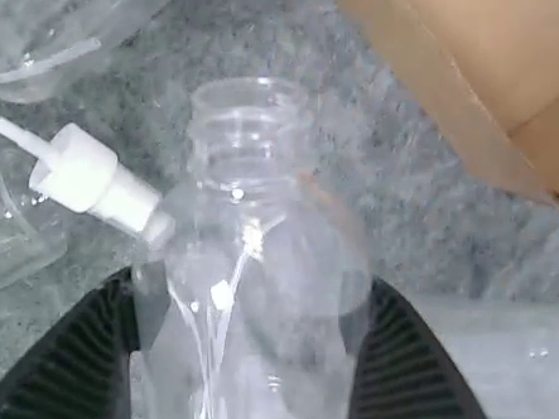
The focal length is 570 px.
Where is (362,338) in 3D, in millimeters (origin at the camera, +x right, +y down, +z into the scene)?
(16, 25, 111)

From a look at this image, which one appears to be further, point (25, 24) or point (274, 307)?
point (25, 24)

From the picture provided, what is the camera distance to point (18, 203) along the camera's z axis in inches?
7.35

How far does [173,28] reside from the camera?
184 millimetres

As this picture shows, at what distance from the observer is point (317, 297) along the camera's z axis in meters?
0.11

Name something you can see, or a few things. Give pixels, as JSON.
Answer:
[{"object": "uncapped bottle", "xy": [255, 230]}]

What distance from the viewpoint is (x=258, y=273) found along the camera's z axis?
0.10m

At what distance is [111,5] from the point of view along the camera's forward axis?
18.0 cm

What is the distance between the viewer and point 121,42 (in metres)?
0.18

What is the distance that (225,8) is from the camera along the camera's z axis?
0.18 metres

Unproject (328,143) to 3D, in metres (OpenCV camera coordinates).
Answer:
(0.017, -0.023, 0.199)

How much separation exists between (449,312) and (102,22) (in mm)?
160

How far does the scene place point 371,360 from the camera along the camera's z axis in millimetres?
106

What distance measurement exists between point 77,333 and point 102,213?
0.07m

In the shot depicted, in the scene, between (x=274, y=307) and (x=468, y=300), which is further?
(x=468, y=300)

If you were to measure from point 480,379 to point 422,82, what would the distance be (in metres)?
0.12
